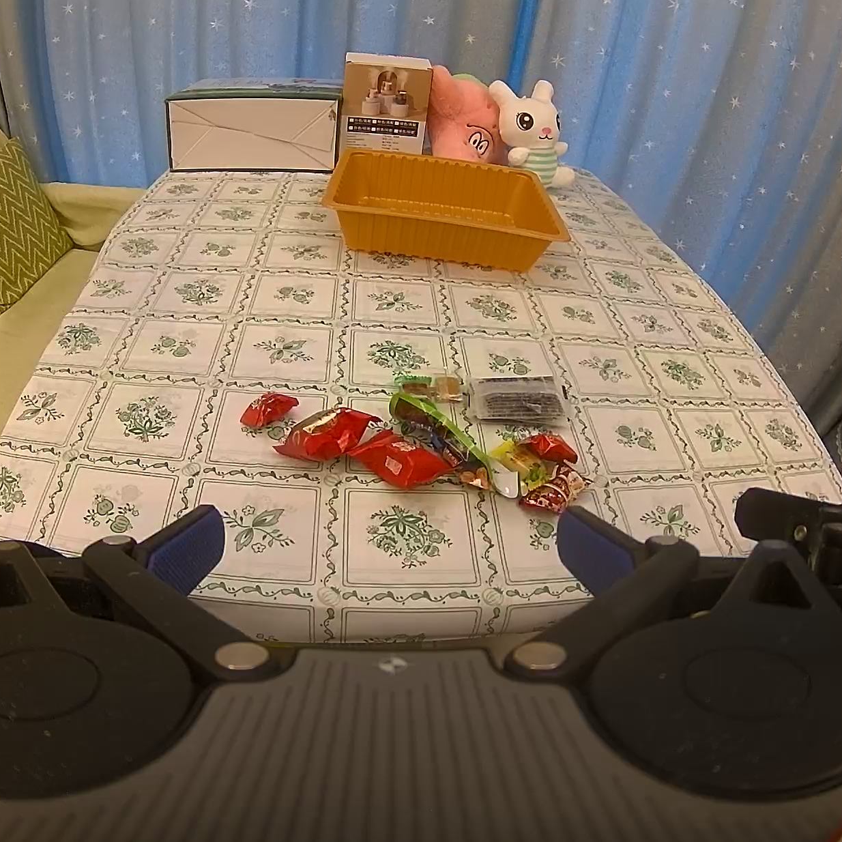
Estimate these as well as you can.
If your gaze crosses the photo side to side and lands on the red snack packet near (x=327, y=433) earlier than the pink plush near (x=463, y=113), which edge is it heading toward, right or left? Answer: right
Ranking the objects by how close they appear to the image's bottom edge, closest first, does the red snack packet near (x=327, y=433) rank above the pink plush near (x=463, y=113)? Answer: yes
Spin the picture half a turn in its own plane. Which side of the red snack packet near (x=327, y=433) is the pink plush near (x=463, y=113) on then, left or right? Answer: left
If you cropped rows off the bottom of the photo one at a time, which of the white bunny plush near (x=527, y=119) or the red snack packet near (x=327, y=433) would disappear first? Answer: the red snack packet
